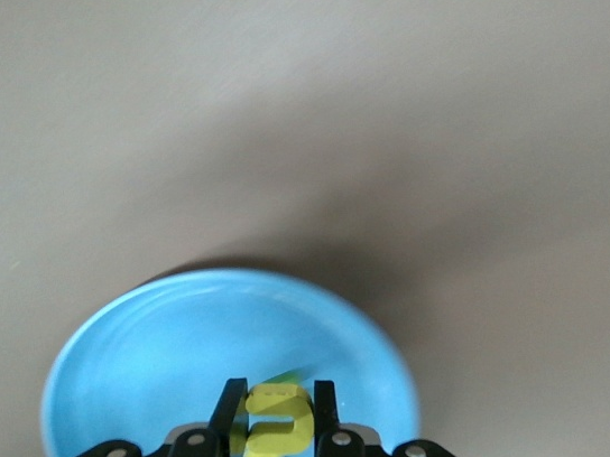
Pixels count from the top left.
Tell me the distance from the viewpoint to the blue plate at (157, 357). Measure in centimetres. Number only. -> 24
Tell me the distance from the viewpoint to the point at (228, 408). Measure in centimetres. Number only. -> 14
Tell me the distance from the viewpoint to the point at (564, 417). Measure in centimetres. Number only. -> 26
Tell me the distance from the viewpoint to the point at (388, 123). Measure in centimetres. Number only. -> 21
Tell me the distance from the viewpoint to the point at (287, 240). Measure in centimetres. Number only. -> 22
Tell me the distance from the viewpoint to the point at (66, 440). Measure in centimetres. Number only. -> 23
